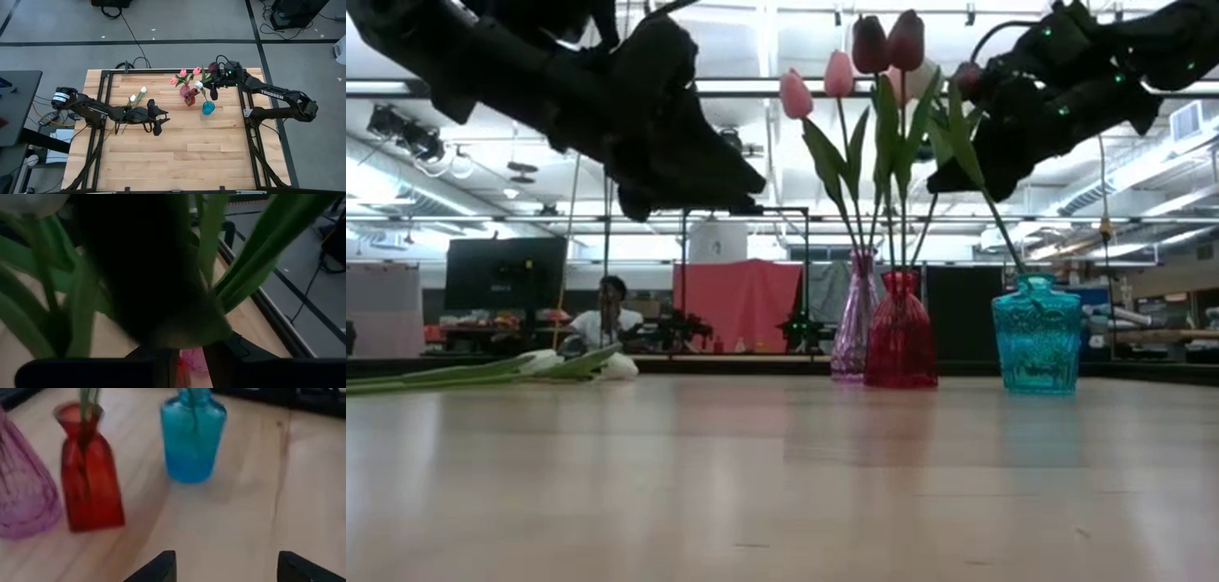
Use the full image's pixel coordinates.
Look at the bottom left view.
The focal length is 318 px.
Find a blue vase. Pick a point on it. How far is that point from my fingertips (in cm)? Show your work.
Where the fingertips would meet: at (230, 568), depth ≈ 11.0 cm
Blue vase: at (192, 432), depth ≈ 31.8 cm
Ahead = object depth − fingertip depth = 31.8 − 11.0 = 20.8 cm
Right of the fingertips ≈ -2.0 cm
Down from the fingertips ≈ -10.0 cm
Straight-line distance = √(ahead² + right² + down²) = √(20.8² + (-2.0)² + (-10.0)²) = 23.2 cm
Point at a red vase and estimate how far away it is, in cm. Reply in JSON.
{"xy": [90, 481], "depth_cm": 27.0}
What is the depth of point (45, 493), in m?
0.287
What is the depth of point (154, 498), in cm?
33.8
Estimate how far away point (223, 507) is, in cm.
33.6
